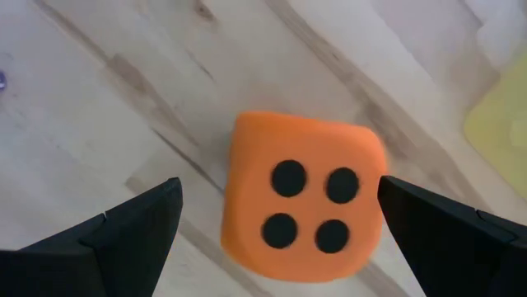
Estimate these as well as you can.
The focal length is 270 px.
Query: Is the orange die less than 0.01 metres from where the fingers end?
Result: no
